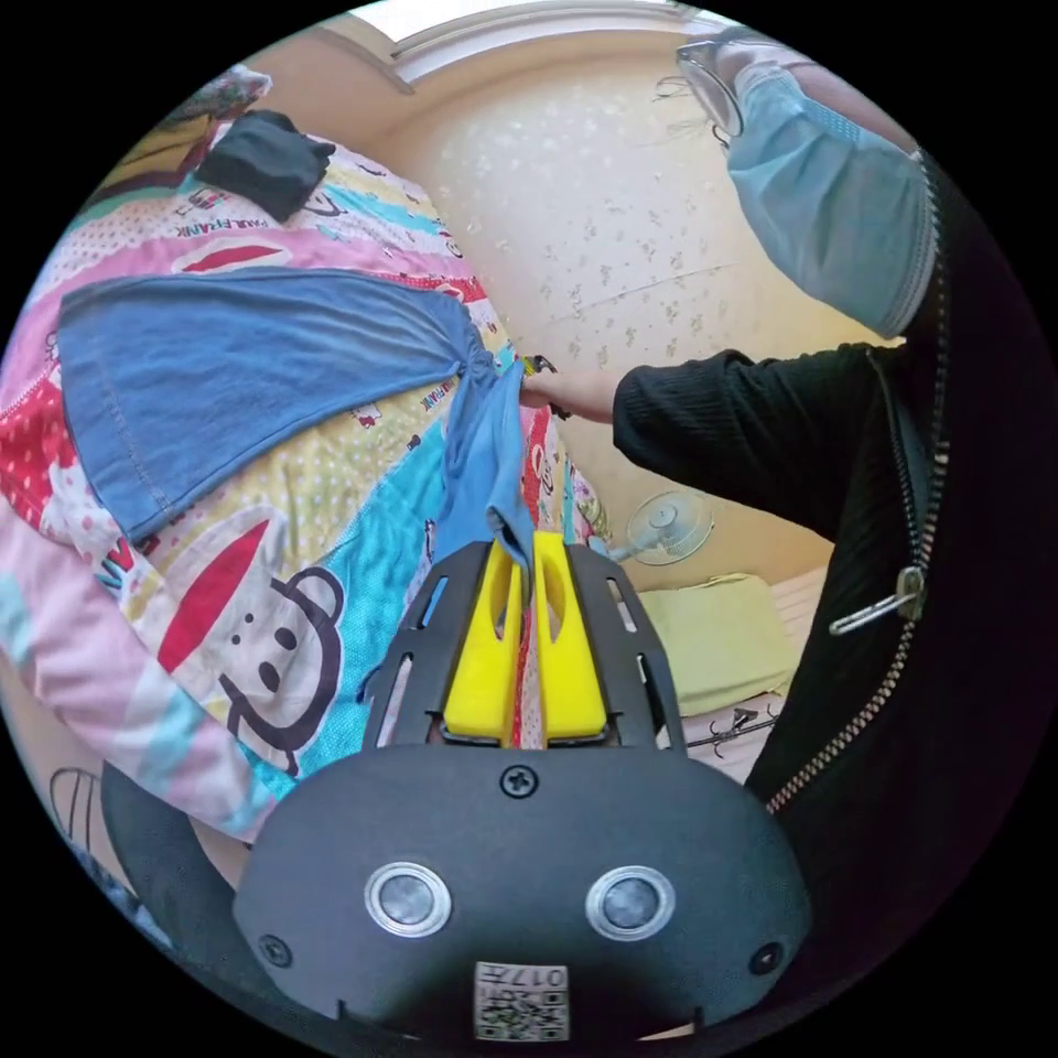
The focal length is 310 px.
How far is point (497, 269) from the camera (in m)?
1.061
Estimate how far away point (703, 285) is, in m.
0.997
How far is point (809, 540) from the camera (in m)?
1.911
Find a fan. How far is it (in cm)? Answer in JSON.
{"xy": [670, 527], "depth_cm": 142.8}
